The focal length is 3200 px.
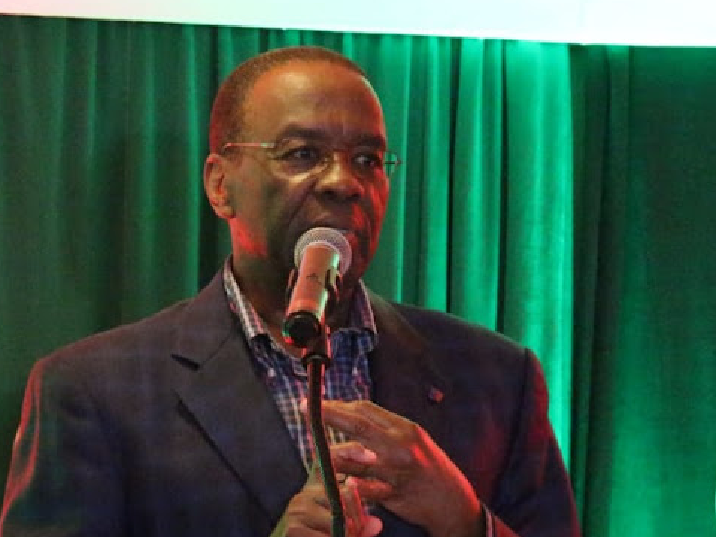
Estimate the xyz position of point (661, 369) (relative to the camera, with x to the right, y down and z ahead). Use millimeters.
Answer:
(703, 233, 7427)

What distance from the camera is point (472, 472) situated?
16.0ft

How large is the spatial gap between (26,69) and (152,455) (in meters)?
2.57

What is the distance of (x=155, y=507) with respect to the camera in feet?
15.3

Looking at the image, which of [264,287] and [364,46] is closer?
[264,287]

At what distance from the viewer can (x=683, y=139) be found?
7.52 m

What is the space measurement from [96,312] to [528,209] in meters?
1.03

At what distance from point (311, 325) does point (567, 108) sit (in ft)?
14.6

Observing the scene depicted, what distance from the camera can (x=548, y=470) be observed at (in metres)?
5.02

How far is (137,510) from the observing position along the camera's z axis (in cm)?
469

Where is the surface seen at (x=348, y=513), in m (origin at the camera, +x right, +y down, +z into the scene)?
(-0.01, 0.27, 3.54)

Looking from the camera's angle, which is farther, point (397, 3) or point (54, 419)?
point (397, 3)

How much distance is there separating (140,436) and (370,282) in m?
2.50

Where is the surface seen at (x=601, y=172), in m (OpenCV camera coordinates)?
(0.57, -0.22, 7.48)

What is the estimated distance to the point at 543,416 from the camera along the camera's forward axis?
517 centimetres

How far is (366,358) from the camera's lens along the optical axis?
16.6 ft

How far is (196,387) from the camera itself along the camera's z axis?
15.7 ft

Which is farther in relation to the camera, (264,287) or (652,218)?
(652,218)

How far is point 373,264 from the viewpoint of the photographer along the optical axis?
723 cm

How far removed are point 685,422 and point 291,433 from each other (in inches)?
109

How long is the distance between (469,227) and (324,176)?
2616mm
